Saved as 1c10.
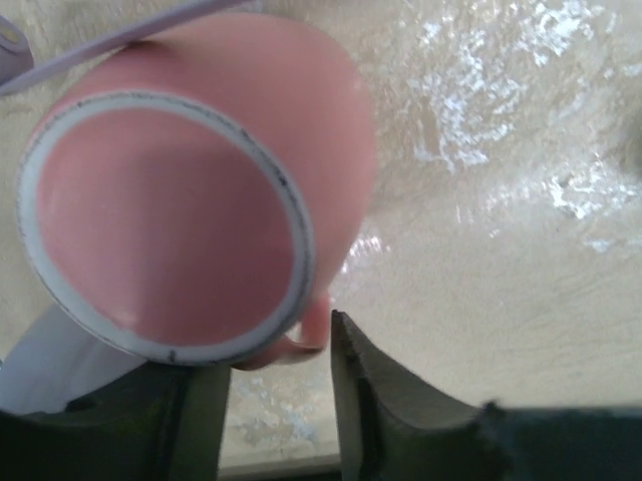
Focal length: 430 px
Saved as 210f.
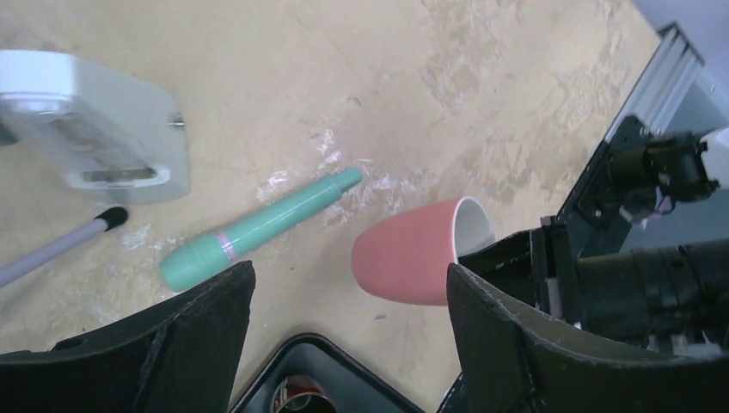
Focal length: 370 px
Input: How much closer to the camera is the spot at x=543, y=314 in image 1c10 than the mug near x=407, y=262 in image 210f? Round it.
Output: 3 in
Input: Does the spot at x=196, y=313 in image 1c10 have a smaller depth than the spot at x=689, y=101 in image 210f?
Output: yep
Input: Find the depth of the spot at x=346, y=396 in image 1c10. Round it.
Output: ~4 in
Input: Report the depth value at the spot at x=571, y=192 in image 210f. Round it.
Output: ~22 in
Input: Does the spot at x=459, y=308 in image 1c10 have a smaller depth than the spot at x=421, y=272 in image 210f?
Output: yep
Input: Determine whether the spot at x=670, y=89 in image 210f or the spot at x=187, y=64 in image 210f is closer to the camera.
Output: the spot at x=187, y=64 in image 210f
